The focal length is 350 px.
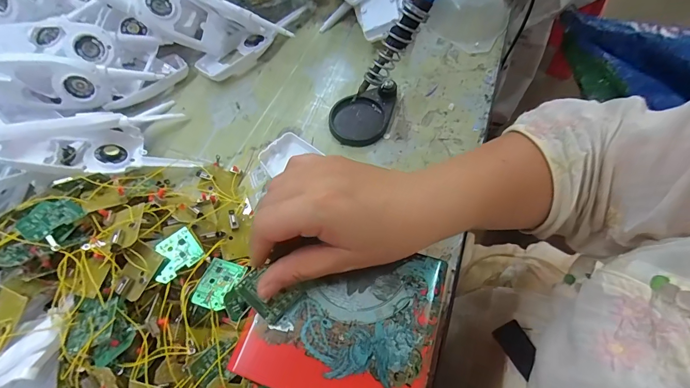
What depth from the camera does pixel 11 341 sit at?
0.261m

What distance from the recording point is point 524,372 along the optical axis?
0.993 feet

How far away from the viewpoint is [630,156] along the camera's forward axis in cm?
24.6

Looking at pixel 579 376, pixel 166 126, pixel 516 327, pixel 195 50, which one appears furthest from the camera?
pixel 195 50

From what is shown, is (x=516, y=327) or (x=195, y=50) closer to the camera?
(x=516, y=327)

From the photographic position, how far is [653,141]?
0.233m

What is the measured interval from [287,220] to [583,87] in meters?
0.824

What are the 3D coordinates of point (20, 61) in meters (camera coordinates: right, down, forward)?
(-0.337, -0.137, 0.364)

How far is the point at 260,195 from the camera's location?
374 mm

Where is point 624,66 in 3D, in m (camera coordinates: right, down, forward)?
(0.580, -0.265, 0.729)

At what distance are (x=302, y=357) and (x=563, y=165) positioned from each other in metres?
0.230

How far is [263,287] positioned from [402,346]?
9.2 cm

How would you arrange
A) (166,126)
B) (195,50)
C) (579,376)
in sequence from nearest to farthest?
(579,376), (166,126), (195,50)

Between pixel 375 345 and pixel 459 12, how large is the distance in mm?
431

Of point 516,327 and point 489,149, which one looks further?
point 516,327

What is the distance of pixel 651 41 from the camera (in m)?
0.699

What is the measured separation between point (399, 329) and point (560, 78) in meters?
1.434

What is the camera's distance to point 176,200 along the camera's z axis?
329 mm

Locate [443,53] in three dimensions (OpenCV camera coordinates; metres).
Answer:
(0.129, -0.184, 0.460)

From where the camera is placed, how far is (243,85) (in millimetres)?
450

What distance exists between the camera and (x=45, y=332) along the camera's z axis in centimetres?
26.7

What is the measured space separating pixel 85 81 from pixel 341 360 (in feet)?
1.346

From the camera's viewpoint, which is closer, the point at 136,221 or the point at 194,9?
the point at 136,221
